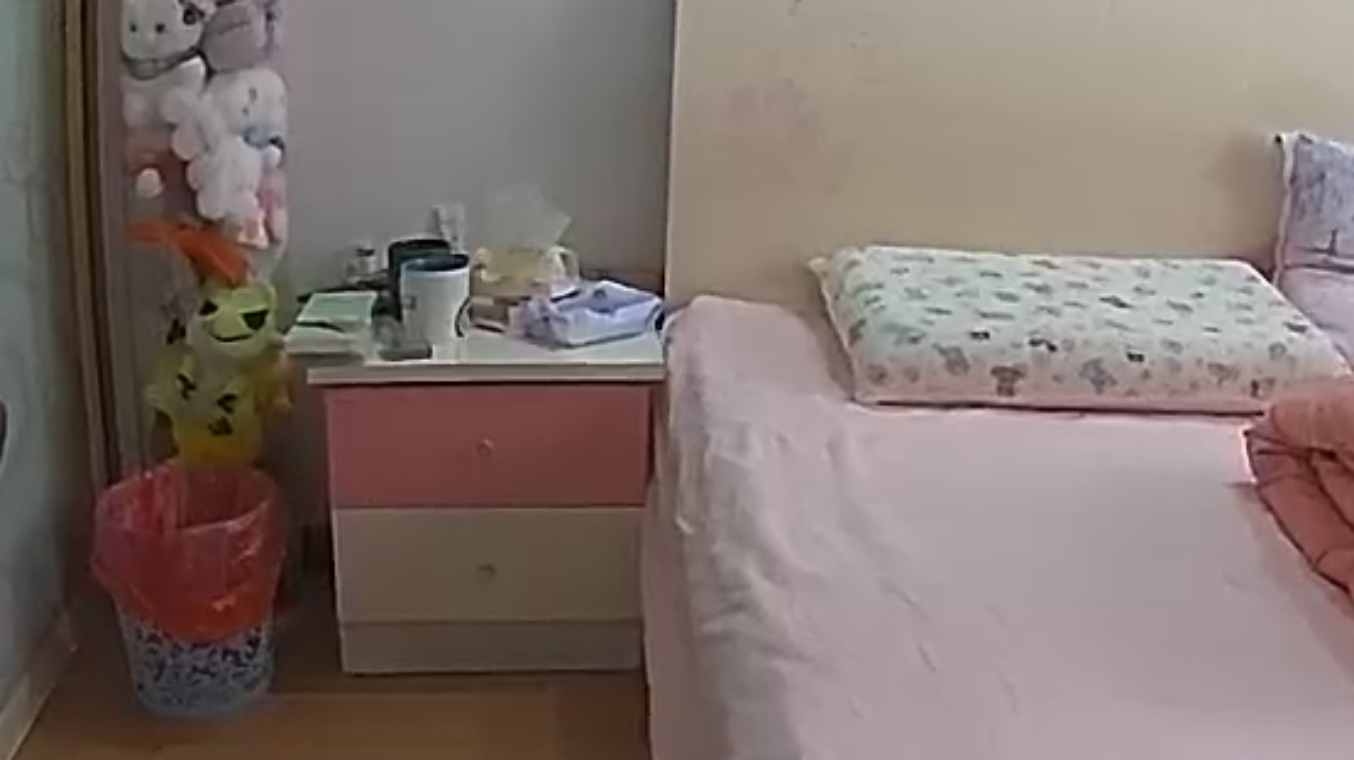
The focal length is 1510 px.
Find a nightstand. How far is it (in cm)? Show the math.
Location: (487, 467)
Edges: (483, 333), (489, 670)
Span in pixels = √((489 − 483)² + (670 − 333)²) = 337 px
True span ≈ 46.9 cm
Distance from the camera = focal length × true span / span in pixels = 1510 × 46.9 / 337 = 210.1 cm
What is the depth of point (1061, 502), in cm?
160.1
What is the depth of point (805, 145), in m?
2.126
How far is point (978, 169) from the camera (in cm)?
217.7
